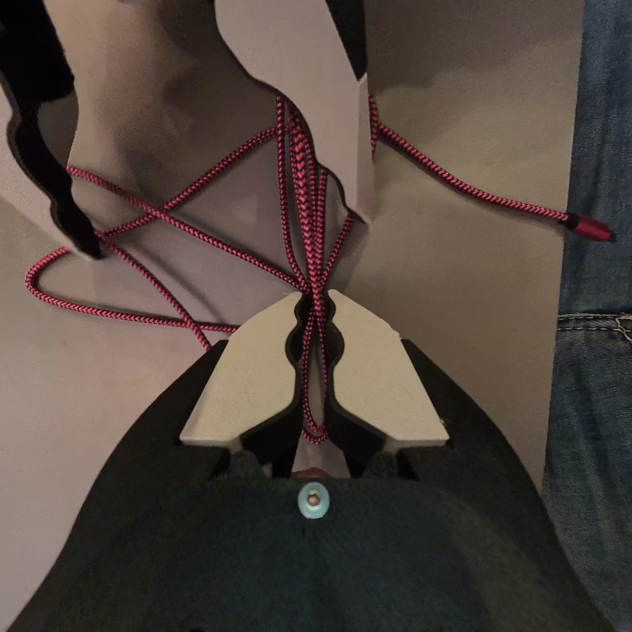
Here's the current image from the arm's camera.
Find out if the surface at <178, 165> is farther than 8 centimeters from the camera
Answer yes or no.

Yes.

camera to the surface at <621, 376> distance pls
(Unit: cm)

17 centimeters from the camera.

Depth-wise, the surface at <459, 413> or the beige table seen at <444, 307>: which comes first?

the surface at <459, 413>

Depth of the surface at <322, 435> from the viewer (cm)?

About 16 centimeters.

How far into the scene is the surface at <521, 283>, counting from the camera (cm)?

Roughly 14 centimeters.

